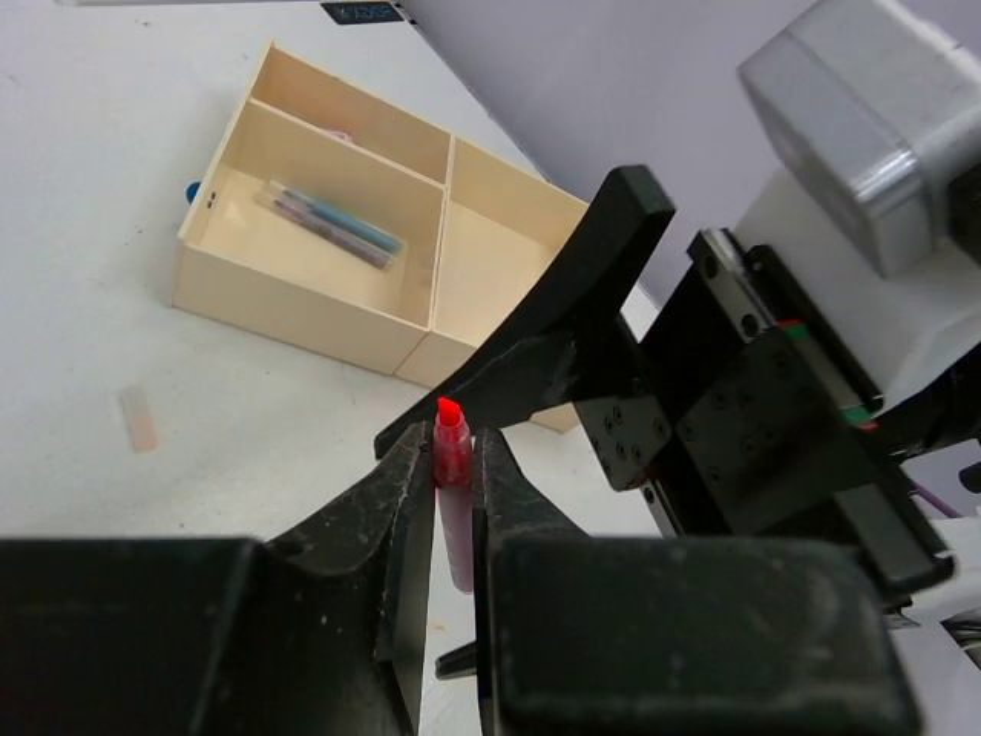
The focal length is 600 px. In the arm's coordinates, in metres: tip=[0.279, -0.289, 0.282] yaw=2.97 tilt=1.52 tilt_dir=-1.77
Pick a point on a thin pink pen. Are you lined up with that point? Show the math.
Thin pink pen: at (449, 462)
Where the gripper would land if lowered vertically: (236, 642)
Offset right in the image ≈ -0.005 m, ignoring height (the point only appears right of the landing spot because of the viewpoint)
Offset up in the image ≈ -0.010 m, ignoring height (the point only appears above the landing spot because of the viewpoint)
Image right, in the arm's axes = (cos(yaw), sin(yaw)) = (cos(2.97), sin(2.97)) = (-0.985, 0.171)
Image up, in the arm's axes = (-sin(yaw), cos(yaw)) = (-0.171, -0.985)
Move = offset right × image right + offset up × image up = -0.005 × (-0.985, 0.171) + (-0.010) × (-0.171, -0.985) = (0.007, 0.009) m
New position = tip + move = (0.279, -0.289) + (0.007, 0.009) = (0.286, -0.280) m
Distance to move = √(0.007² + 0.009²) = 0.011 m
Lined up (within 0.02 m)? 0.011 < 0.02, so yes
